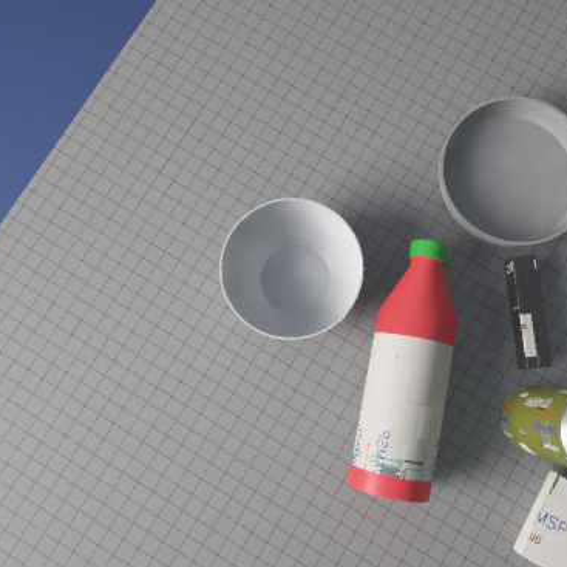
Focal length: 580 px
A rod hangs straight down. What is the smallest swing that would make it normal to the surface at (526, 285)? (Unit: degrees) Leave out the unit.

1

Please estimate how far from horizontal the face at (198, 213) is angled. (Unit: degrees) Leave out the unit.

0

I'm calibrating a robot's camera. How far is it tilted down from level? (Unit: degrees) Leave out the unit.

79

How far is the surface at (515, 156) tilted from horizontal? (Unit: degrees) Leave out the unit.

0

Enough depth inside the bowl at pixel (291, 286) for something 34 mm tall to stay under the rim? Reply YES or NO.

YES

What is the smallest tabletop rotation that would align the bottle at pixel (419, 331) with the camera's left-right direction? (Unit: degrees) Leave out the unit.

79

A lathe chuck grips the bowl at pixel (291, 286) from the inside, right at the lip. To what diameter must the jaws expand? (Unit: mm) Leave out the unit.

106

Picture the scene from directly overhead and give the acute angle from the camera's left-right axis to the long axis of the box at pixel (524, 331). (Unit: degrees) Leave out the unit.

86

